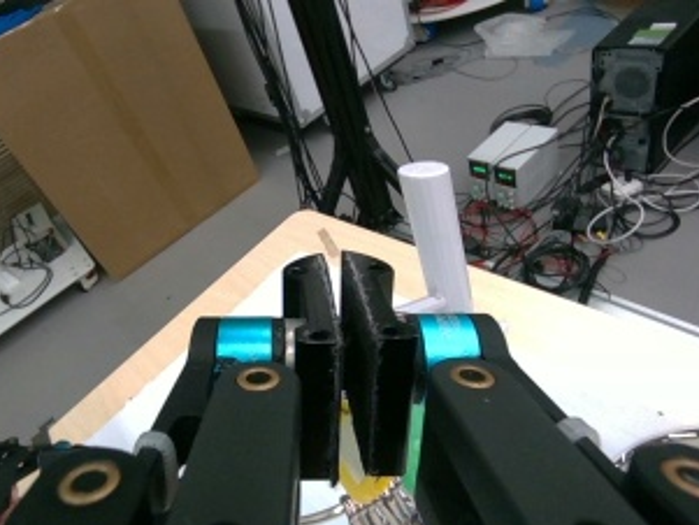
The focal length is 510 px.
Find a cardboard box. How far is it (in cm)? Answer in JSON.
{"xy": [103, 128], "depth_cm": 165.2}
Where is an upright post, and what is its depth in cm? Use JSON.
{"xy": [433, 233], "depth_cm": 20.3}
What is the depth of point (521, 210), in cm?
142.9
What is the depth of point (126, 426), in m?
0.520
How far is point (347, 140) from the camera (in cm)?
135.3
